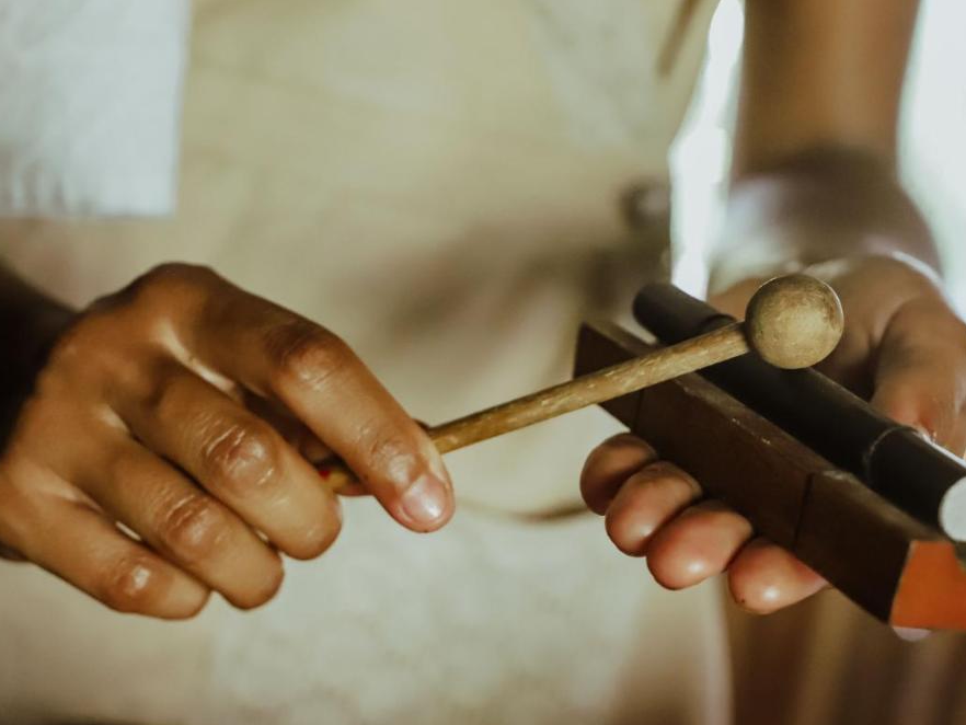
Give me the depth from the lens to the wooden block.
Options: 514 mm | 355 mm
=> 514 mm
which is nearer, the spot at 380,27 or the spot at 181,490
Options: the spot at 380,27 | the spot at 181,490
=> the spot at 181,490
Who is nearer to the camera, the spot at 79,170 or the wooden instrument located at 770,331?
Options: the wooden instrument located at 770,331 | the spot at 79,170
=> the wooden instrument located at 770,331
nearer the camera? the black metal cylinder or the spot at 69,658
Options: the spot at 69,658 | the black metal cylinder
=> the black metal cylinder
